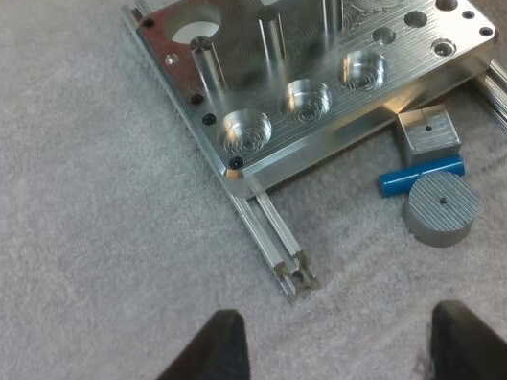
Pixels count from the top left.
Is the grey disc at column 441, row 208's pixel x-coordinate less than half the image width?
no
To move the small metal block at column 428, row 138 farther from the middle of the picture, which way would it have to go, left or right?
right
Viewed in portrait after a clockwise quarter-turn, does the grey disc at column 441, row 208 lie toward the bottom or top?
bottom
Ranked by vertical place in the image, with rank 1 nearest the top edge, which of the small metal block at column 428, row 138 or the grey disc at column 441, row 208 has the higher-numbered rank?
the grey disc
